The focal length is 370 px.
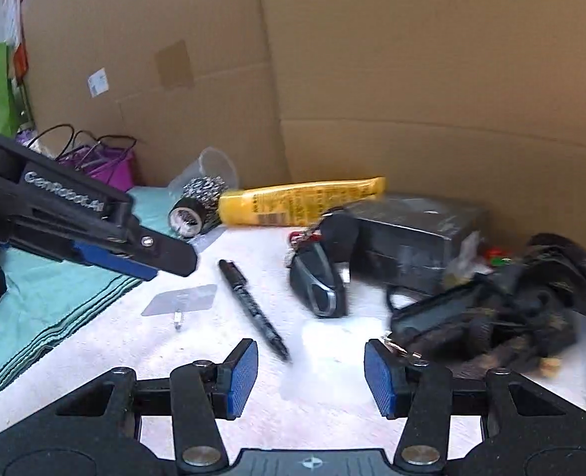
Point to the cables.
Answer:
(511,314)

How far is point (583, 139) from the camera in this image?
0.203 m

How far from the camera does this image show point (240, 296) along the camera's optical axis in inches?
10.28

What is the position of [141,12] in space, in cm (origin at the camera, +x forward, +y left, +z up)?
(40.8, 20.9, 30.8)

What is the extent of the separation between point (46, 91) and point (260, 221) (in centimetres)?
72.7

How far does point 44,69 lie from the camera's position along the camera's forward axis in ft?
2.147

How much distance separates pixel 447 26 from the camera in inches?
9.00

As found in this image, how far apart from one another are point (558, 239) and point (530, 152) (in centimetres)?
7.2

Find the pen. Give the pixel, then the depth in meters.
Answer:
(255, 306), 0.246 meters

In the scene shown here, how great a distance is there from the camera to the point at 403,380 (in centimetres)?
8.9

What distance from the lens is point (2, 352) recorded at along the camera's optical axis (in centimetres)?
24.8

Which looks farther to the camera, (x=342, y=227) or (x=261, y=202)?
(x=261, y=202)

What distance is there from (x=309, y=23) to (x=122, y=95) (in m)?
0.365

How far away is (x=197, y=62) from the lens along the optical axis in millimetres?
400

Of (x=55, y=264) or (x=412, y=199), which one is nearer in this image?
(x=412, y=199)

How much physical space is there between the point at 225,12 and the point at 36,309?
1.192ft

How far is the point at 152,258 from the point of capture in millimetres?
168

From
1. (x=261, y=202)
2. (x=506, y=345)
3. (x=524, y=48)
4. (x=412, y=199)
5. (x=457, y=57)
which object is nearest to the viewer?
(x=506, y=345)

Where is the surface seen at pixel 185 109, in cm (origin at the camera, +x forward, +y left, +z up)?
(45.2, 14.1, 16.9)
